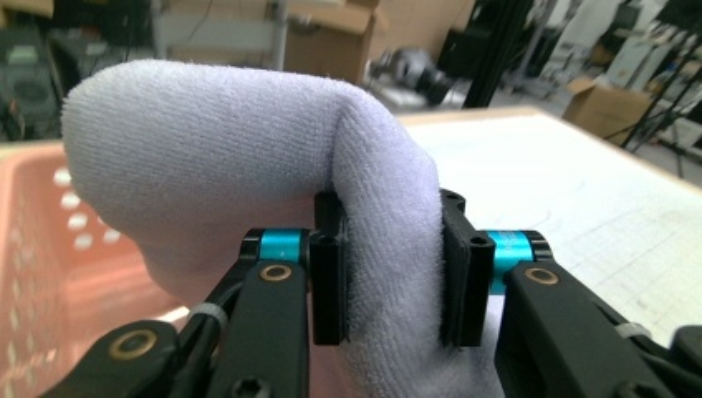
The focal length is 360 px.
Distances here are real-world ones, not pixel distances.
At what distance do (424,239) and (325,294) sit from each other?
0.085 ft

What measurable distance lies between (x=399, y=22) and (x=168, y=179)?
3149mm

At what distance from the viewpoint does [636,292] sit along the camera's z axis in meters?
0.33

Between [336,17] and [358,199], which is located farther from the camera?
[336,17]

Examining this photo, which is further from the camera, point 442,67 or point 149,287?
point 442,67

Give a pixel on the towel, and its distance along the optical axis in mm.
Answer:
[240, 166], 90 mm

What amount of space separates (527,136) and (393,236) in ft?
2.00

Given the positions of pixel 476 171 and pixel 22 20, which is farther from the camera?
pixel 22 20

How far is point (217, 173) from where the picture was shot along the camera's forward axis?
0.297 feet

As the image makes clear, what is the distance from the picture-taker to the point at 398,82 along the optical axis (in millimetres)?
2731

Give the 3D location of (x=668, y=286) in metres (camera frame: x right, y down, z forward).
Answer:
(0.310, 0.085, 0.349)

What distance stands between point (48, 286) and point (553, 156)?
0.61 m

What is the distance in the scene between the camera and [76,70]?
1273 mm

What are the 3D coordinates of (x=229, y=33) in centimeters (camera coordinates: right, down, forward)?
(-62.0, -83.7, 181.6)

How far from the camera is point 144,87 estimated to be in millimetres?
90

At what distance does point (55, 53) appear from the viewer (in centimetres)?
132.2

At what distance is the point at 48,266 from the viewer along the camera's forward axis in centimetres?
19.2

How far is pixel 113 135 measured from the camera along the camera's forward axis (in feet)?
0.29
